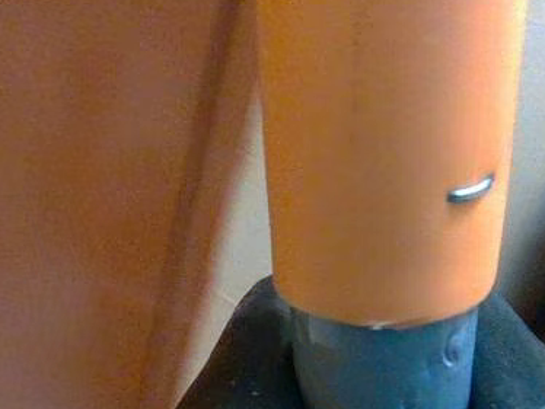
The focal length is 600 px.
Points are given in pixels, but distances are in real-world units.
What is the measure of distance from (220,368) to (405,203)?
0.030m

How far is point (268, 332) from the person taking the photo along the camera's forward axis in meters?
0.069

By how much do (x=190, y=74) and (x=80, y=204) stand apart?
13.8 centimetres

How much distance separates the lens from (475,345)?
65mm

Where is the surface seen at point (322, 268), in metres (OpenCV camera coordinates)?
(0.005, 0.006, 0.056)

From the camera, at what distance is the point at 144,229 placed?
1.703ft

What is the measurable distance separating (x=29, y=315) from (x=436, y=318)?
1.785 feet

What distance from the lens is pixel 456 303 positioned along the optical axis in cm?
5.6

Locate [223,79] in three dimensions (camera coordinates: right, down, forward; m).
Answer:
(-0.036, -0.093, 0.456)

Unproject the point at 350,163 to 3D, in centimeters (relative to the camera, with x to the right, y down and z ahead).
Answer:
(0.7, -0.4, 5.6)

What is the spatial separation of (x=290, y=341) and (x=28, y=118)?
0.403m

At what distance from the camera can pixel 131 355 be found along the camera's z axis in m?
0.621

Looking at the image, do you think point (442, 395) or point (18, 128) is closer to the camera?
point (442, 395)

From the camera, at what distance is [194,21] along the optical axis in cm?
42.2

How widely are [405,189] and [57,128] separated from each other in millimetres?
420

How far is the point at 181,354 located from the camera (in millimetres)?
642

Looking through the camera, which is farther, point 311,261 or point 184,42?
point 184,42

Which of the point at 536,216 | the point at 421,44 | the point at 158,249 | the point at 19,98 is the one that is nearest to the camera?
the point at 421,44

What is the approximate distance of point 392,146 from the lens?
5.4 cm

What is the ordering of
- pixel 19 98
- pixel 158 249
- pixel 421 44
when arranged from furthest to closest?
pixel 158 249
pixel 19 98
pixel 421 44

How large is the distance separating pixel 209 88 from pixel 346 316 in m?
0.415

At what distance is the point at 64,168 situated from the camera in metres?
0.460

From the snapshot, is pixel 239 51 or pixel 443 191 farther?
pixel 239 51
